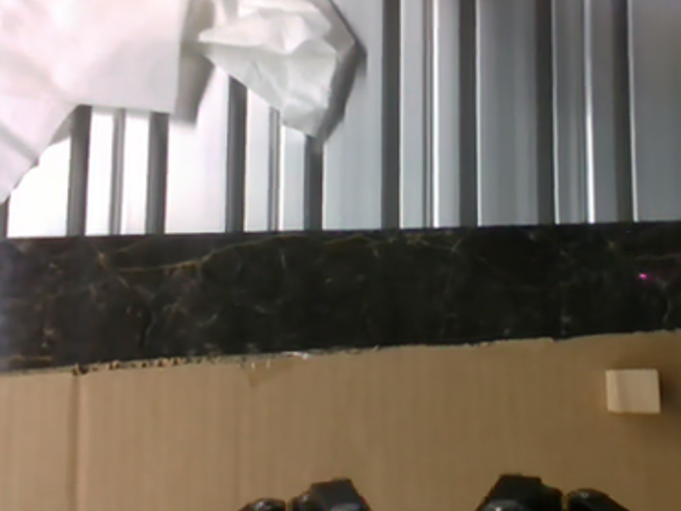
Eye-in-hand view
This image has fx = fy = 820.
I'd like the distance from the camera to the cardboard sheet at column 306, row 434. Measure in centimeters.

40.3 centimeters

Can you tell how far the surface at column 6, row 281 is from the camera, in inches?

17.2 inches

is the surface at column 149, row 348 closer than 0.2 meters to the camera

No

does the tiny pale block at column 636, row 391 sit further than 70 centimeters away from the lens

No

